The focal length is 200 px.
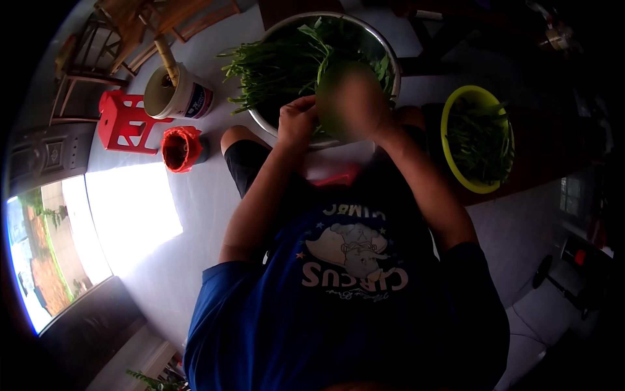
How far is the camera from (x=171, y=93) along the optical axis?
0.80m

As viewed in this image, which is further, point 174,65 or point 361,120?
point 174,65

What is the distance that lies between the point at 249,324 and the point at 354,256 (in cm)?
18.1

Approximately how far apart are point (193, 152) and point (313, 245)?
0.91 meters

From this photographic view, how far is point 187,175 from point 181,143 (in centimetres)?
31.7

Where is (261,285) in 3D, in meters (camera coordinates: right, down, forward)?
(-0.068, 0.109, 0.230)

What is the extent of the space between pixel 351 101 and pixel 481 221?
126.1 centimetres

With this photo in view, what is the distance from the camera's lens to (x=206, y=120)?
3.471 feet

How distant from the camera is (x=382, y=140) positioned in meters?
0.34

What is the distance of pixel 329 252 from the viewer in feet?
0.96

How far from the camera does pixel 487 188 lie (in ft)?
1.44

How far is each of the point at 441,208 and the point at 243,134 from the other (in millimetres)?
537

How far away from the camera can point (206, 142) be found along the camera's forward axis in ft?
3.41

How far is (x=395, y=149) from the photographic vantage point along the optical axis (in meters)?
0.34

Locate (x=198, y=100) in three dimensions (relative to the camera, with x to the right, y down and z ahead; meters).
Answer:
(-0.635, -0.537, 0.856)

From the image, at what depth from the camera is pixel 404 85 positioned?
869mm

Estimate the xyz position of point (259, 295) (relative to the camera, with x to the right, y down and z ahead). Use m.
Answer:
(-0.067, 0.116, 0.213)

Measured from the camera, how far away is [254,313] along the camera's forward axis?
0.19m

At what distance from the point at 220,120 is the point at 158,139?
0.63 meters
